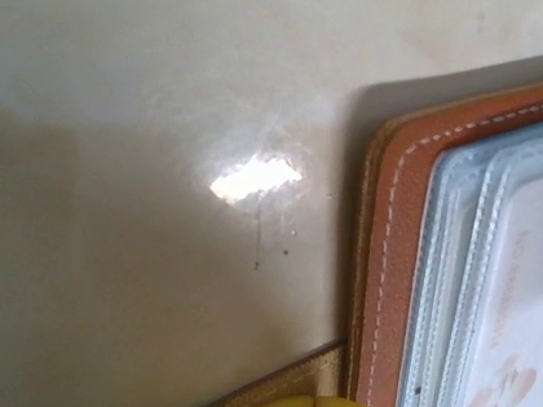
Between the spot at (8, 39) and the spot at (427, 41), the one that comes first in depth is the spot at (8, 39).
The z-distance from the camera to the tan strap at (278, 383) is 3 inches.
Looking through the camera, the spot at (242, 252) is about 3 inches away.
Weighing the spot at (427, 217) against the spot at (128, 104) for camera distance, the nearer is the spot at (128, 104).
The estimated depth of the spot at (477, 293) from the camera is 3 inches.
